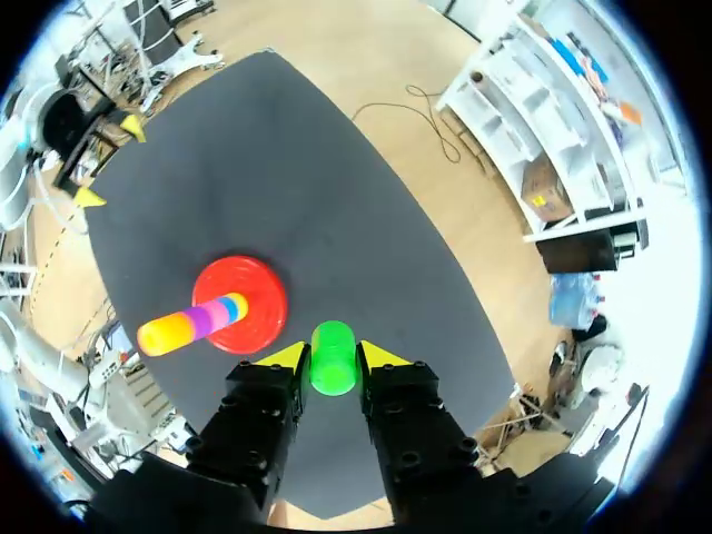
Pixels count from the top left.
1. Estimate, in the real 3D scene, the distance from the spot at pixel (510, 149) to the green cylinder seen at (332, 358). Use a full sentence.
The actual distance between the spot at pixel (510, 149) and the green cylinder seen at (332, 358) is close to 1.460 m.
2. Estimate, in the real 3D scene, the distance from the spot at pixel (199, 270) to the spot at pixel (467, 362). Use a full sentence.
The actual distance between the spot at pixel (199, 270) and the spot at pixel (467, 362) is close to 0.575 m.
3. Estimate, in the real 3D scene, the distance from the spot at pixel (282, 220) to the spot at pixel (305, 451). Use a full sentence.
The actual distance between the spot at pixel (282, 220) and the spot at pixel (305, 451) is close to 0.479 m.
4. Estimate, in the real 3D scene, the distance from the spot at pixel (486, 353) to the spot at pixel (302, 336). Use a full sentence.
The actual distance between the spot at pixel (486, 353) and the spot at pixel (302, 336) is close to 0.412 m.
5. Report the depth value at the green cylinder seen at (332, 358). Use a full sentence.
The camera is separated from the green cylinder seen at (332, 358) by 0.106 m.
6. What is the range offset of the spot at pixel (510, 149) behind the spot at pixel (486, 353)? Use a full sentence.
The depth of the spot at pixel (510, 149) minus the depth of the spot at pixel (486, 353) comes out to 0.540 m.
7. i need the depth for the spot at pixel (305, 451)
Use a full sentence.
Seen from the camera, the spot at pixel (305, 451) lies at a depth of 0.376 m.
